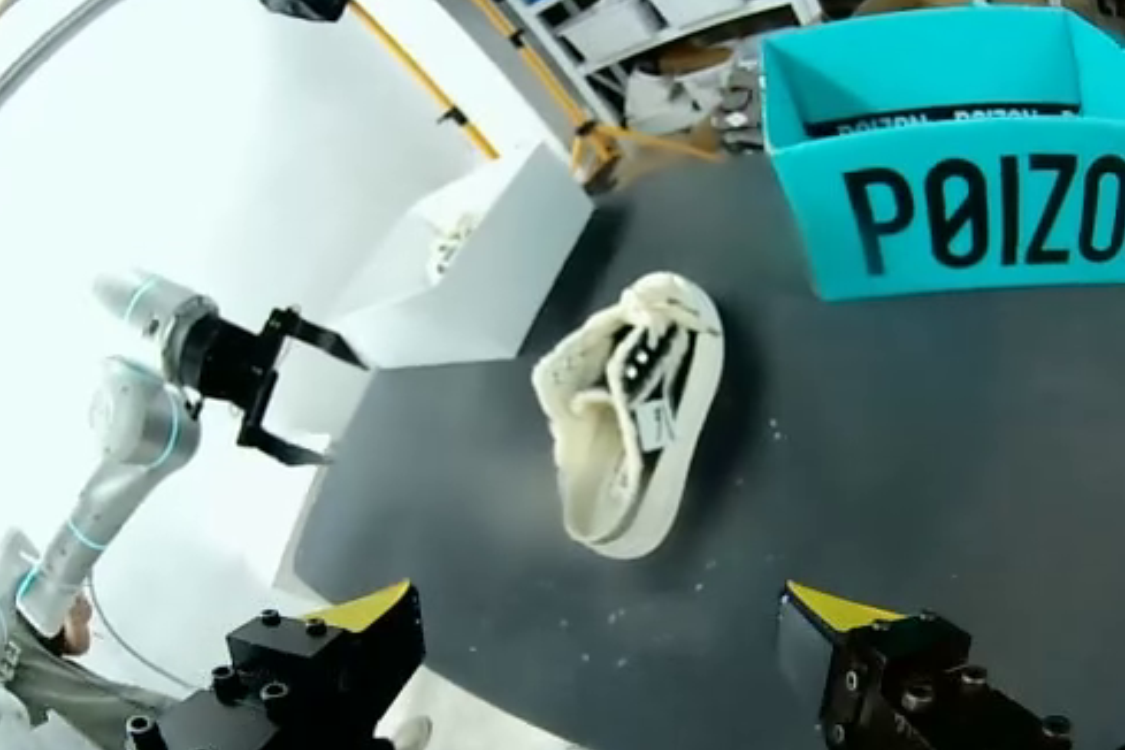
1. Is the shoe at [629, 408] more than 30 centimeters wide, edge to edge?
No.
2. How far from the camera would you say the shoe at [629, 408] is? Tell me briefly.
The distance between the lens and the shoe at [629, 408] is 338 millimeters.
